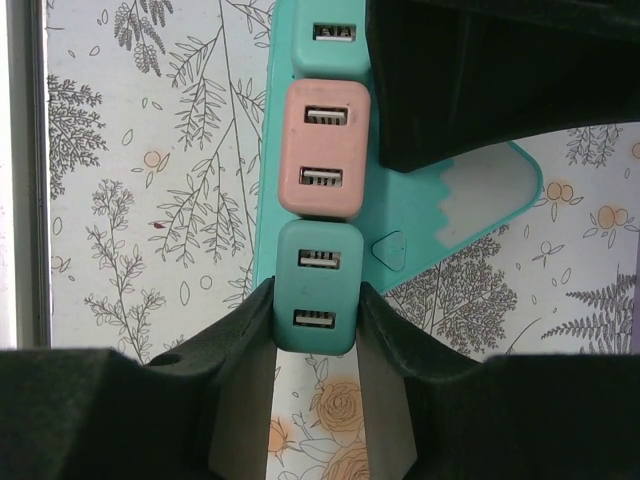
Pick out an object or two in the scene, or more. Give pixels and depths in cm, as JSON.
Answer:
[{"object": "teal socket strip", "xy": [405, 215], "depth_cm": 16.0}, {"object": "teal plug", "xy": [318, 262], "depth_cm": 11.7}]

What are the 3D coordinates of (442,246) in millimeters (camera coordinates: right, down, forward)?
(49, 3, 161)

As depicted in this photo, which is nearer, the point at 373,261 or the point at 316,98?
the point at 316,98

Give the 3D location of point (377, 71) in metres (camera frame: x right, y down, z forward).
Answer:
(0.016, -0.047, 0.111)

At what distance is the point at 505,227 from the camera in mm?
213

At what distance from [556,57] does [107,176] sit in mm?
178

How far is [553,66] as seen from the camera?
0.093m

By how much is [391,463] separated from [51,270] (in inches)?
6.83

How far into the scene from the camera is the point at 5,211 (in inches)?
6.84

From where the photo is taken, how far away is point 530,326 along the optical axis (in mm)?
219

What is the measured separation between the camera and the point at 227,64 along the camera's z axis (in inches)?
7.31

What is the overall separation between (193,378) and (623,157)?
0.863ft

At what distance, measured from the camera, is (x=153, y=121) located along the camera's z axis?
18.2 centimetres

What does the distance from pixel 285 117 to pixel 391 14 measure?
0.126 ft

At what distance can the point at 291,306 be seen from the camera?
0.383ft

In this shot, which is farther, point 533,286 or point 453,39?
point 533,286

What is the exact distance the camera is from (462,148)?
0.423 ft

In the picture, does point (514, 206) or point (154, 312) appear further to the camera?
point (154, 312)
